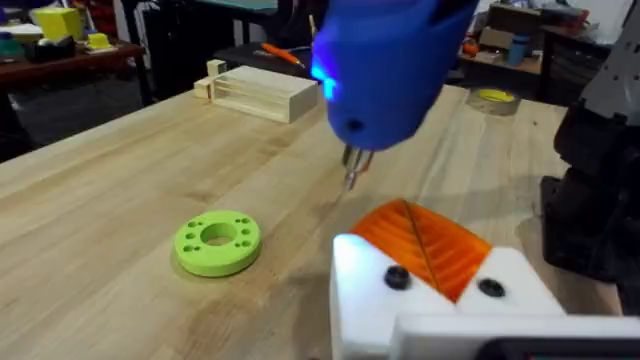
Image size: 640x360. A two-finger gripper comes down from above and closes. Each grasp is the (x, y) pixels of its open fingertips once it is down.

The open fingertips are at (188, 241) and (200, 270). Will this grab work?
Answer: No

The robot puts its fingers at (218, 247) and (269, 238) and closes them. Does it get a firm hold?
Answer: Yes

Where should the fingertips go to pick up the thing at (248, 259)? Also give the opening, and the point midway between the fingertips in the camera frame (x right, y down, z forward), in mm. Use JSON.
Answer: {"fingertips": [[217, 244], [248, 283]], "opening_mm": 67, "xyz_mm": [-87, 81, 374]}

